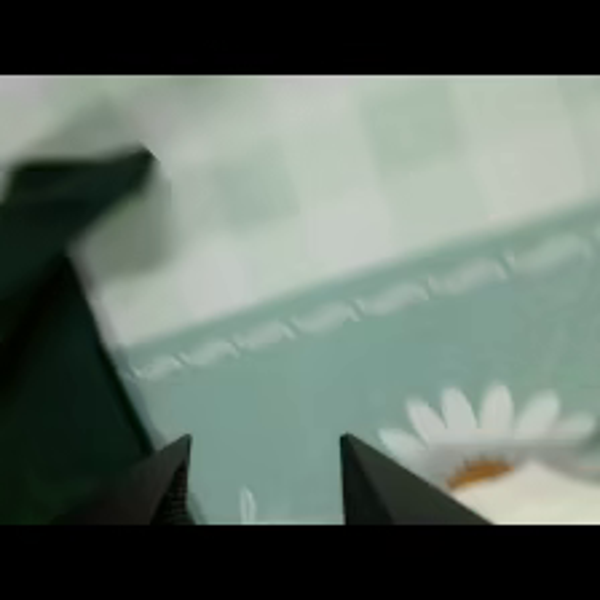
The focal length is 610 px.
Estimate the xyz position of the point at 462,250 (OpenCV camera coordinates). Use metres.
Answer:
(0.096, -0.039, 0.291)

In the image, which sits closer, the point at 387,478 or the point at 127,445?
the point at 387,478

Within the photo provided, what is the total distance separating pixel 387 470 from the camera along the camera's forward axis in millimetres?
164

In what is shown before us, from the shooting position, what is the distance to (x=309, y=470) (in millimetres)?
356

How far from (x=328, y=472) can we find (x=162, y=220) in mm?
171

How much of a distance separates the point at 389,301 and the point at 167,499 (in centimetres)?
18.5

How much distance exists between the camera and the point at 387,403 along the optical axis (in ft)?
1.073

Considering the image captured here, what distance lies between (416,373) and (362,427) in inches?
1.72

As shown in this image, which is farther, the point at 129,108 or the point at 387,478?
the point at 129,108

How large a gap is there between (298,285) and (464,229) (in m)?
0.087

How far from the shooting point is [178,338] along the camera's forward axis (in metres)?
0.361

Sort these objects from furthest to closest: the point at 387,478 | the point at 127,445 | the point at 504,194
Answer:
1. the point at 127,445
2. the point at 504,194
3. the point at 387,478

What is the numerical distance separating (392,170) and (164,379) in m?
0.179

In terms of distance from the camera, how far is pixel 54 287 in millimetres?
373

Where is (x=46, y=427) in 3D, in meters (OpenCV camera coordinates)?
(-0.143, 0.063, 0.410)

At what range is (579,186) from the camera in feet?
0.875

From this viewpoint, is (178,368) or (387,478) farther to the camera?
(178,368)

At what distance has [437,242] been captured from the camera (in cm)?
29.4

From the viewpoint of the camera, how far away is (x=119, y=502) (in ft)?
0.460

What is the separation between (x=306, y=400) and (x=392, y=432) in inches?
1.95

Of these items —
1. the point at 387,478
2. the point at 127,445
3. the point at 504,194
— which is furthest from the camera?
the point at 127,445

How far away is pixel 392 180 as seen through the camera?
29.3 centimetres

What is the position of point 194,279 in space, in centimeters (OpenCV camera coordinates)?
(-3.7, -3.0, 34.6)
